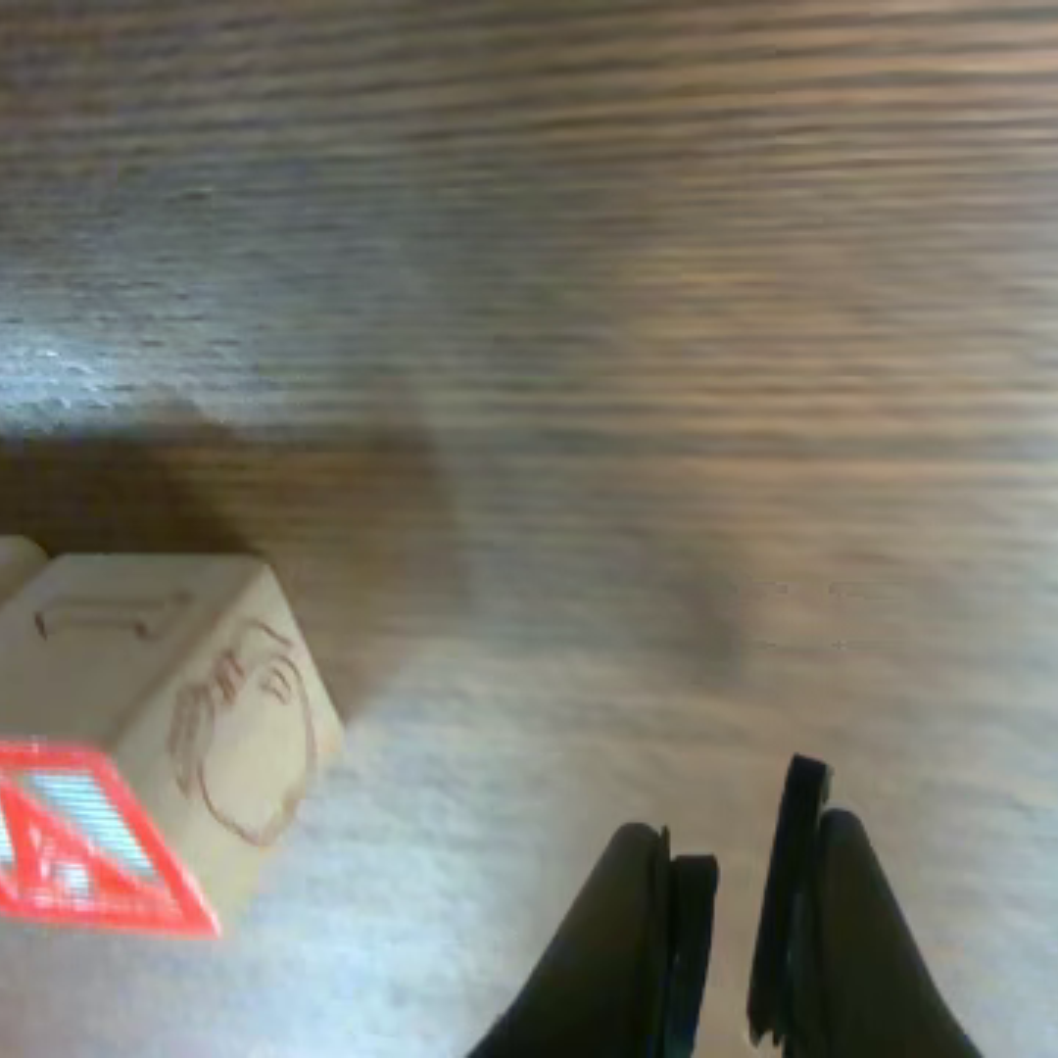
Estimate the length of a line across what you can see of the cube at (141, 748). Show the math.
Actual span ≈ 4.2 cm
Endpoints: (13, 601), (258, 883)
Apparent span = √((258 − 13)² + (883 − 601)²) = 374 px
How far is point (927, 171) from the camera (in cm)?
7.6
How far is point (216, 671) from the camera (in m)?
0.10
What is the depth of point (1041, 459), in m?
0.09
